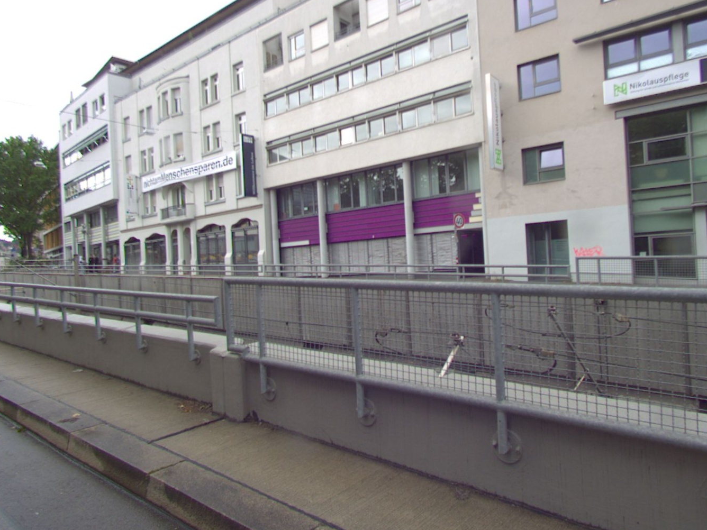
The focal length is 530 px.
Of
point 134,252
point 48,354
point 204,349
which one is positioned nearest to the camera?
point 48,354

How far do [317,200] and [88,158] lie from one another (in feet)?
93.3

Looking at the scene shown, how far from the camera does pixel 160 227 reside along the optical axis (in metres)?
43.2

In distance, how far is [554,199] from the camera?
72.8 feet

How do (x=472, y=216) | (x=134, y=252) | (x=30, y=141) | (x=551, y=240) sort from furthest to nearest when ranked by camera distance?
(x=30, y=141), (x=134, y=252), (x=472, y=216), (x=551, y=240)

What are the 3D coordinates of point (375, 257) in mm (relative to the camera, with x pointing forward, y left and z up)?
(29705, -1289, 391)

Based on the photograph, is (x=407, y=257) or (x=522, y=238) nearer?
(x=522, y=238)

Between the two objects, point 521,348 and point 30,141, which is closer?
point 521,348

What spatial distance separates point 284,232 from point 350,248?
576 cm

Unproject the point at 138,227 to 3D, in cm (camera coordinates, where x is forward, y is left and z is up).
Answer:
(4587, 1862, 320)

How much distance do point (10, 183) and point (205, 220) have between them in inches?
1970

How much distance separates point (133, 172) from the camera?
151ft

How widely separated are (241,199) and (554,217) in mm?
21548

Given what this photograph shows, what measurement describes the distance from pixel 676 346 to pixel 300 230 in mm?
26215

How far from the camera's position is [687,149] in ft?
64.0

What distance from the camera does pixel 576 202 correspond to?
71.0ft

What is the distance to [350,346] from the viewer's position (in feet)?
47.1

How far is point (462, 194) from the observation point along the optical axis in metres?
25.9

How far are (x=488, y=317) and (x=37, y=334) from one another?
847 cm

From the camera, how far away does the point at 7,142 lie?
77465 mm

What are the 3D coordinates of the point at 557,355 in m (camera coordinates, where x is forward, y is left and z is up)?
(10.64, -4.12, -1.78)

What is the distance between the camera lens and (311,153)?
3143 centimetres

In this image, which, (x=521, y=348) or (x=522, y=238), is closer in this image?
(x=521, y=348)
